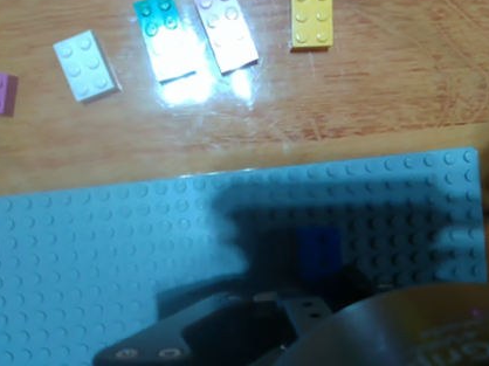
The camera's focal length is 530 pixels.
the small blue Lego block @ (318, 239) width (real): 17 millimetres
